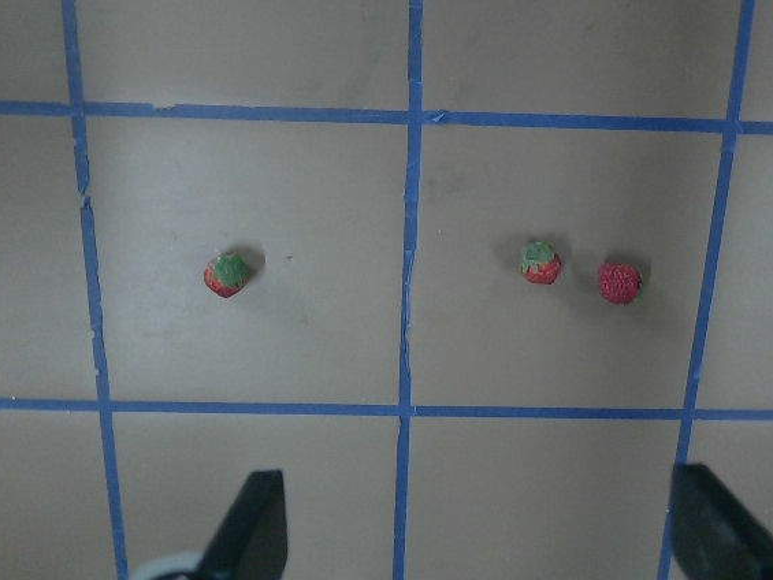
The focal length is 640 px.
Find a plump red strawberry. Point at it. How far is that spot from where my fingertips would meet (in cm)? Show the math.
Where the fingertips would meet: at (474, 482), depth ≈ 16.0 cm
Plump red strawberry: at (620, 279), depth ≈ 47.6 cm
Ahead = object depth - fingertip depth = 47.6 - 16.0 = 31.6 cm
Right of the fingertips ≈ 13.3 cm
Down from the fingertips ≈ -3.8 cm
Distance = √(ahead² + right² + down²) = √(31.6² + 13.3² + (-3.8)²) = 34.5 cm
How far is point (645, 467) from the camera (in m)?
0.544
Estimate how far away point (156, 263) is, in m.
0.489
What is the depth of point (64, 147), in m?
0.465
